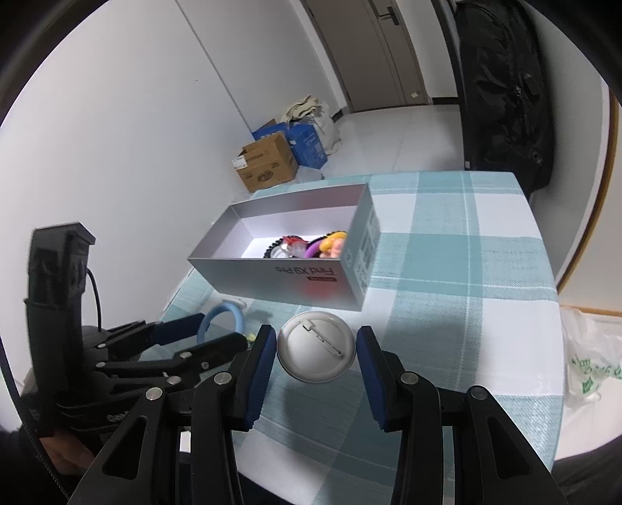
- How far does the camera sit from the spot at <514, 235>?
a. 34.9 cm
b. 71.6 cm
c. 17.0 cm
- c. 17.0 cm
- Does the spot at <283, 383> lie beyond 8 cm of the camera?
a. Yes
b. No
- a. Yes
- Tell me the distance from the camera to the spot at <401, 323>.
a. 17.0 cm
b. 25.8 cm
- a. 17.0 cm
